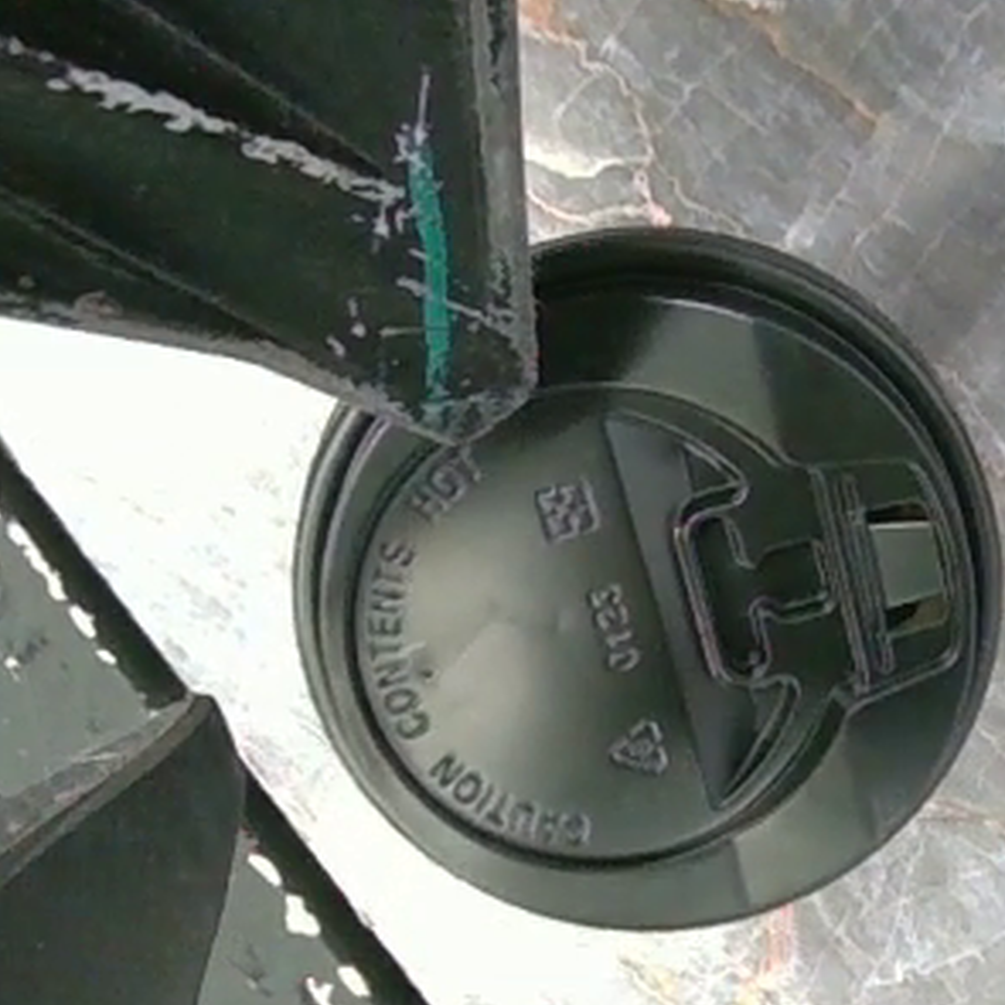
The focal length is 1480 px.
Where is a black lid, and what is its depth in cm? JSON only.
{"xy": [655, 597], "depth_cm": 17.6}
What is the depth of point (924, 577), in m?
0.17
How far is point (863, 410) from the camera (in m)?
0.17
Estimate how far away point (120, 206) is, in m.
0.12
